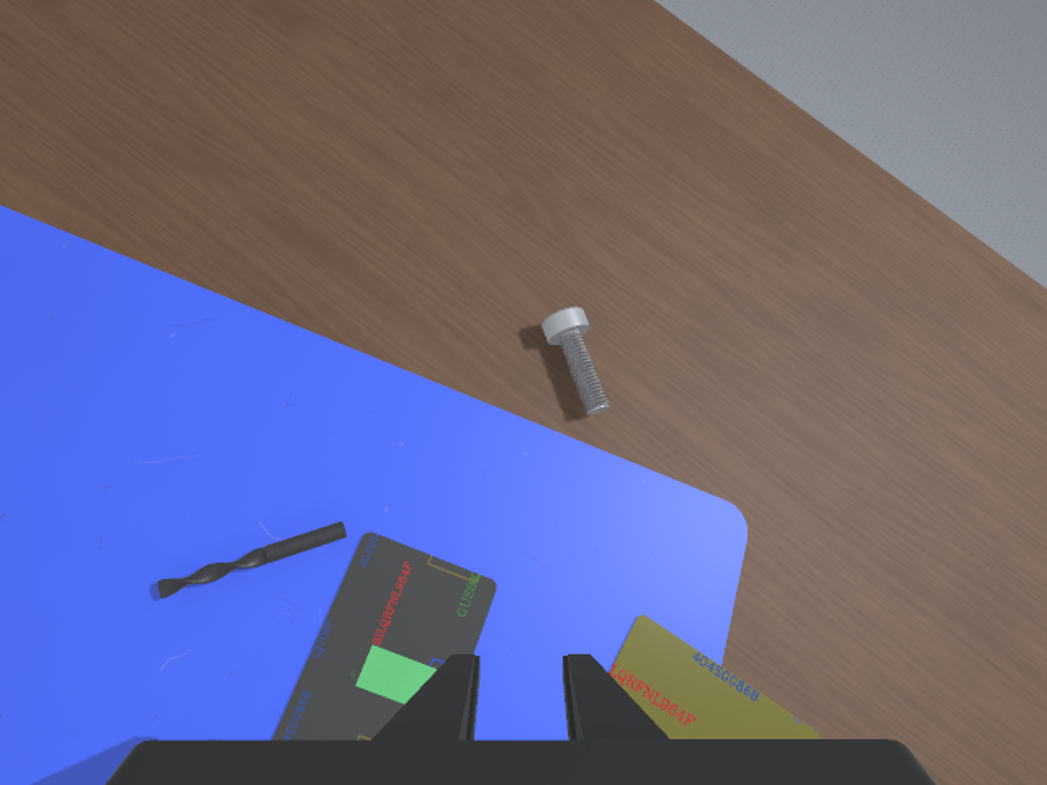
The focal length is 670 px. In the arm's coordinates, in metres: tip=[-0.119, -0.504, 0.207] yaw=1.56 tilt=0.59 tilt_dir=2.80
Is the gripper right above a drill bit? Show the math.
Drill bit: at (257, 558)
Spot straight below the gripper: (457, 649)
Offset right in the image ~ -0.071 m
Offset up in the image ~ 0.030 m
Image right, in the arm's axes = (cos(yaw), sin(yaw)) = (cos(1.56), sin(1.56)) = (0.011, 1.000)
Image up, in the arm's axes = (-sin(yaw), cos(yaw)) = (-1.000, 0.011)
Move = offset right * image right + offset up * image up = -0.071 * (0.011, 1.000) + 0.030 * (-1.000, 0.011) = (-0.031, -0.071) m
New position = tip + move = (-0.119, -0.504) + (-0.031, -0.071) = (-0.150, -0.575) m
Length of the move = sqrt((-0.031)**2 + (-0.071)**2) = 0.077 m
Lined up (within 0.02 m)? 0.077 >= 0.02, so no
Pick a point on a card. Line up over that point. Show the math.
Card: at (385, 640)
Spot straight below the gripper: (457, 649)
Offset right in the image ~ -0.026 m
Offset up in the image ~ 0.003 m
Image right, in the arm's axes = (cos(yaw), sin(yaw)) = (cos(1.56), sin(1.56)) = (0.011, 1.000)
Image up, in the arm's axes = (-sin(yaw), cos(yaw)) = (-1.000, 0.011)
Move = offset right * image right + offset up * image up = -0.026 * (0.011, 1.000) + 0.003 * (-1.000, 0.011) = (-0.003, -0.026) m
New position = tip + move = (-0.119, -0.504) + (-0.003, -0.026) = (-0.122, -0.530) m
Length of the move = sqrt((-0.003)**2 + (-0.026)**2) = 0.026 m
Already lined up (within 0.02 m)? 0.026 >= 0.02, so no
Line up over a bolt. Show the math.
Bolt: at (575, 354)
Spot straight below the gripper: (457, 649)
Offset right in the image ~ 0.044 m
Offset up in the image ~ 0.114 m
Image right, in the arm's axes = (cos(yaw), sin(yaw)) = (cos(1.56), sin(1.56)) = (0.011, 1.000)
Image up, in the arm's axes = (-sin(yaw), cos(yaw)) = (-1.000, 0.011)
Move = offset right * image right + offset up * image up = 0.044 * (0.011, 1.000) + 0.114 * (-1.000, 0.011) = (-0.114, 0.045) m
New position = tip + move = (-0.119, -0.504) + (-0.114, 0.045) = (-0.233, -0.459) m
Length of the move = sqrt((-0.114)**2 + 0.045**2) = 0.123 m
Already lined up (within 0.02 m)? 0.123 >= 0.02, so no
